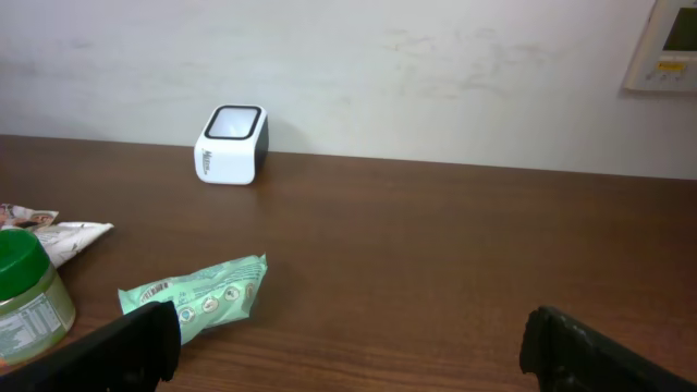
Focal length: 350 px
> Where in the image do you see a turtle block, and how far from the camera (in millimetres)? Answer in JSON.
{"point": null, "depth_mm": null}
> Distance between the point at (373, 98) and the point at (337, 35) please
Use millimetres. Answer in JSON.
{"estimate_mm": 112}
